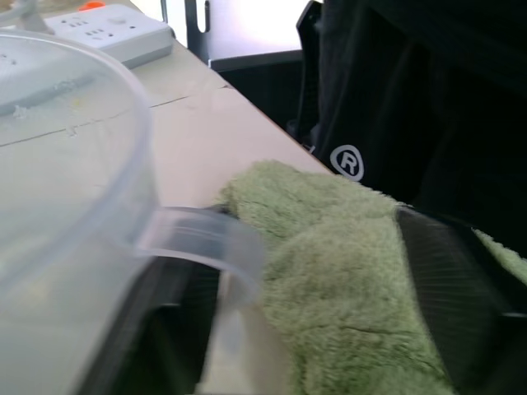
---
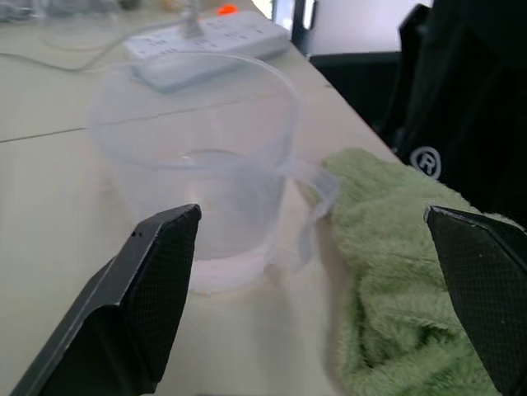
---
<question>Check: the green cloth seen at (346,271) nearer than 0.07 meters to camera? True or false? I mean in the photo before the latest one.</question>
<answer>false</answer>
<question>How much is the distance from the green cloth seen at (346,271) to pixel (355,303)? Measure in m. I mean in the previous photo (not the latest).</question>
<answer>approx. 0.014 meters</answer>
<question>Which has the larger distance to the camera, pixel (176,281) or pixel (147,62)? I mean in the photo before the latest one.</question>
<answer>pixel (147,62)</answer>
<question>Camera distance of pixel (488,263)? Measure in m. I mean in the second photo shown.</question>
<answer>approx. 0.071 meters</answer>
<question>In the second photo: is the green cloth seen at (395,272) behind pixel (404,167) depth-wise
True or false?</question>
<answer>false</answer>
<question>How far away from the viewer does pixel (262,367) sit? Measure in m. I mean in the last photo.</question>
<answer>approx. 0.165 meters</answer>
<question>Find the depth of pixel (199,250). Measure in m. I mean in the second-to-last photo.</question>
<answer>approx. 0.072 meters</answer>
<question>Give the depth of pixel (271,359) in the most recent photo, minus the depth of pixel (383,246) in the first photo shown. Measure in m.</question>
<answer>0.043 meters</answer>
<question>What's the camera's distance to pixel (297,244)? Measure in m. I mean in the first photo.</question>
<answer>approx. 0.140 meters</answer>
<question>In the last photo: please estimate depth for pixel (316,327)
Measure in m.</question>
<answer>approx. 0.182 meters</answer>
